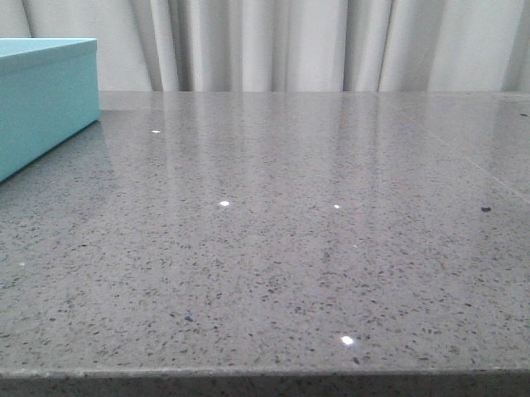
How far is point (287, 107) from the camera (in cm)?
82.2
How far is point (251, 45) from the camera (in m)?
0.72
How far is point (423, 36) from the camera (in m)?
0.75
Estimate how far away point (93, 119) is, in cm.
53.1
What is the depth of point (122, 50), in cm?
71.7
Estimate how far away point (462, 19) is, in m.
0.76
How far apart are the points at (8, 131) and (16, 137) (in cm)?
1.0
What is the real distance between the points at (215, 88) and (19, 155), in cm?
46.9
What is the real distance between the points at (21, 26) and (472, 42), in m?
0.80
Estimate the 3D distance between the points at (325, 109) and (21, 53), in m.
0.49
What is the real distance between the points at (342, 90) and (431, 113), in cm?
19.9
